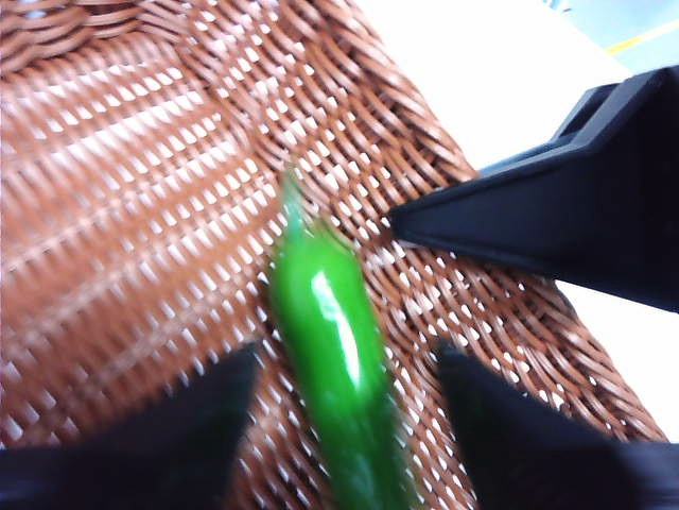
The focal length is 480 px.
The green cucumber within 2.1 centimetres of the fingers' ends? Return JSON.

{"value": true}

